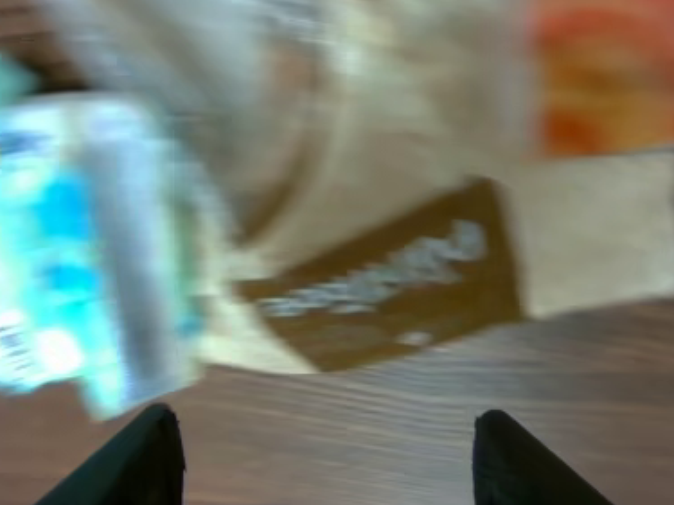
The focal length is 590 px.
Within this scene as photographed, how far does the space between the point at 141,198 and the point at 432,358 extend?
0.358 feet

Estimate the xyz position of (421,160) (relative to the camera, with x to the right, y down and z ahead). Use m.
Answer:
(0.019, -0.021, 0.129)

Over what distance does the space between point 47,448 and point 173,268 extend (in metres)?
0.183

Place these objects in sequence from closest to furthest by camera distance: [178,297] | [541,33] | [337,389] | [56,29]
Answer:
[541,33], [178,297], [56,29], [337,389]

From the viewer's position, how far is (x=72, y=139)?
122 mm

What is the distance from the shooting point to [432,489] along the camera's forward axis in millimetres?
224

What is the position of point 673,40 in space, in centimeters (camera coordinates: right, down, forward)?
(7.4, -4.6, 12.4)

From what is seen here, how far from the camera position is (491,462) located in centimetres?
8.5

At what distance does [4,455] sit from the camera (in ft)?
0.929

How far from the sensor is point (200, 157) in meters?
0.131

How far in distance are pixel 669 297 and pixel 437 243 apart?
7.7cm

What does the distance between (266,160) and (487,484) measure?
0.080 m

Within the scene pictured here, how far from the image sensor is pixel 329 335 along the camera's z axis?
158 millimetres

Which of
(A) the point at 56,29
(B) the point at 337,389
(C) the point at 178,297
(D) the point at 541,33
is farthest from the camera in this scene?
(B) the point at 337,389

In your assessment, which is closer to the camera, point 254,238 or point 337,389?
point 254,238

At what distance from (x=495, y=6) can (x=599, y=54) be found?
1.02 inches

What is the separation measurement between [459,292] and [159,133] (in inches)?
3.27

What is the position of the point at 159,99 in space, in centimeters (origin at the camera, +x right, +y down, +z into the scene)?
(-4.0, -3.5, 13.0)

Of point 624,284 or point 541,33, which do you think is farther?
point 624,284

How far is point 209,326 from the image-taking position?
0.168 meters

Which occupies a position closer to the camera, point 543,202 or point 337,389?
point 543,202

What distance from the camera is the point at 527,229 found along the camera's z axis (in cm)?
14.0

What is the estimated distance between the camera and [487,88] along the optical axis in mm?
125
